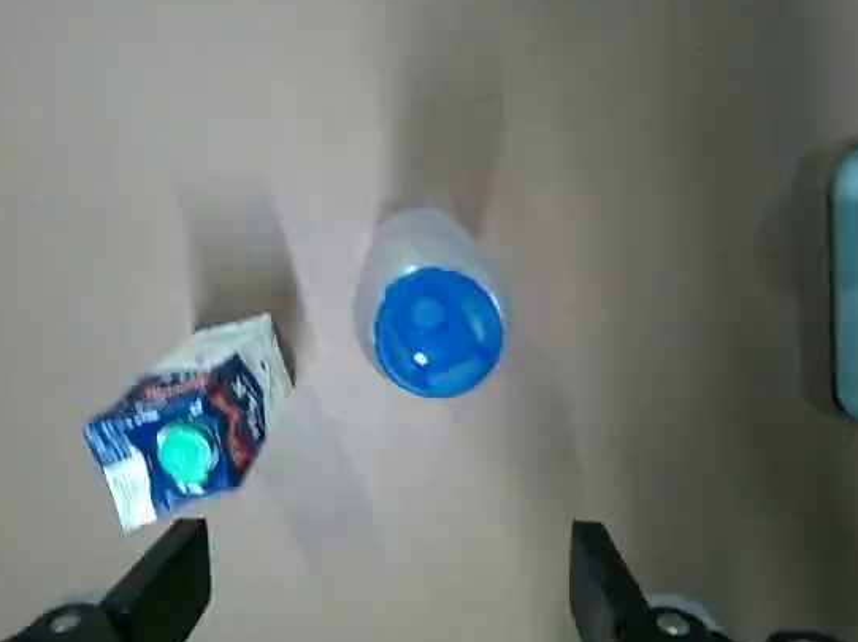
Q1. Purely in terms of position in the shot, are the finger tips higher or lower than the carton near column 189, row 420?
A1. The finger tips are lower in the shot.

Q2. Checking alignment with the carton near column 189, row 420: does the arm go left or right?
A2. Left, I think.

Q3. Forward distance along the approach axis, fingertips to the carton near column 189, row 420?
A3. 202 millimetres forward.

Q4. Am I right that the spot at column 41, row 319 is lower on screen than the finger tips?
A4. No.

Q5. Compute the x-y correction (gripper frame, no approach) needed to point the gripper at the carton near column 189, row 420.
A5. Move the gripper 135 millimetres left and 29 millimetres down.

